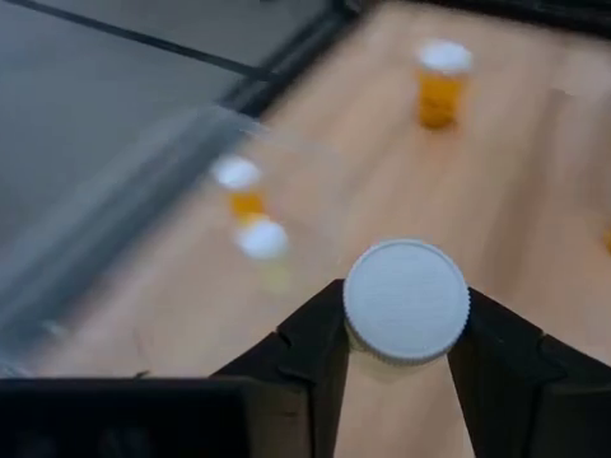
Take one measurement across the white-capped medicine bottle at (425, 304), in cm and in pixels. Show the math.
Actual size ~ 2.6 cm
Endpoints: (343, 304), (470, 304)
Size in pixels = 470 - 343 = 127 px
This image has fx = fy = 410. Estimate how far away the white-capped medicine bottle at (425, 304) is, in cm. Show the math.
Depth = focal length * actual size / size in pixels = 410 * 2.6 / 127 = 8.4 cm
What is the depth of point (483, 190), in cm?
34.2
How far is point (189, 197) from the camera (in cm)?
34.1
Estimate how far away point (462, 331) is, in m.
0.09
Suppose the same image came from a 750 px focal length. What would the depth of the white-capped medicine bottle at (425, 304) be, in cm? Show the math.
Depth = focal length * actual size / size in pixels = 750 * 2.6 / 127 = 15.4 cm
